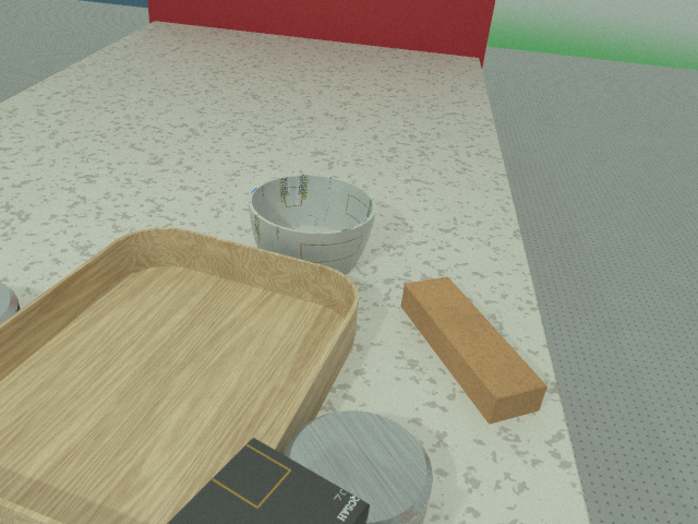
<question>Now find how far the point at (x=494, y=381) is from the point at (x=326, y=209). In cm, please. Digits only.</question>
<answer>26.5</answer>
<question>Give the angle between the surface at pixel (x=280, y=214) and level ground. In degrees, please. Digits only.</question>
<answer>75</answer>
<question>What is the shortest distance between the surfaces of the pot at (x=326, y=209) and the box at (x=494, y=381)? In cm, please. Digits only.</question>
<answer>5.5</answer>
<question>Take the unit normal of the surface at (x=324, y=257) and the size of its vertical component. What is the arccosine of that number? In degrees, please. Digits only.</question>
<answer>79</answer>
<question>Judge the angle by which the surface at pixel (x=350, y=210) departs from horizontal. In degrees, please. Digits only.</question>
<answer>79</answer>
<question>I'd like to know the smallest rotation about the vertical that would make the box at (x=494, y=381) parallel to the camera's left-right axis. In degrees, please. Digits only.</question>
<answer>68</answer>
